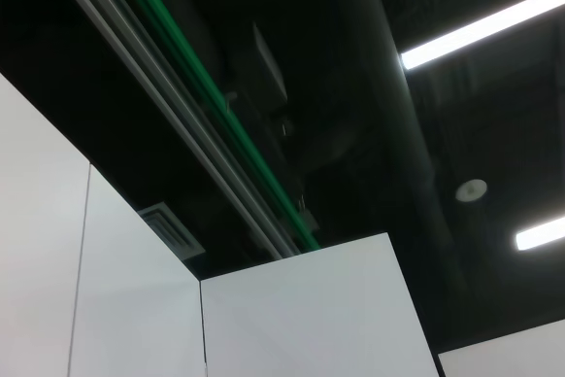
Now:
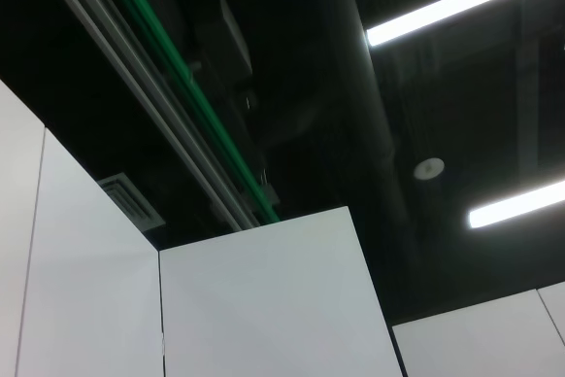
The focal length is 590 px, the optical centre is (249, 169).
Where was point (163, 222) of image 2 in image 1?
[203, 251]
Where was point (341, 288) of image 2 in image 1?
[383, 315]
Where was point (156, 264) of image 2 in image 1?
[198, 294]
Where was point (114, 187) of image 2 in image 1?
[154, 216]
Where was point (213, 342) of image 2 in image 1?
[255, 372]
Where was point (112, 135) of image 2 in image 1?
[151, 165]
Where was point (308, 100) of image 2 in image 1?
[344, 125]
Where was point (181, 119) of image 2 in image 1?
[218, 147]
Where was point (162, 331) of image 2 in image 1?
[205, 361]
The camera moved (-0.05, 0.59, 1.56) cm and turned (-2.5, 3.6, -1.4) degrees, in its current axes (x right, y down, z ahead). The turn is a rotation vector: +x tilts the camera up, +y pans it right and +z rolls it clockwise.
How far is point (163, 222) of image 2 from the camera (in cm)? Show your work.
In image 1: (203, 251)
Lens distortion: small
Corrected for the turn = (203, 251) rotated by (2.5, -3.6, 1.4) degrees = (164, 224)
Shift in y = 224 − 222 = 2 px, too small to triangulate
Depth ≈ 321.2 cm
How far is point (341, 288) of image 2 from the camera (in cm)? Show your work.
In image 1: (383, 315)
Lens distortion: small
Corrected for the turn = (383, 315) rotated by (2.5, -3.6, 1.4) degrees = (340, 289)
Shift in x = 340 − 341 = -1 px, too small to triangulate
Depth ≈ 105.8 cm
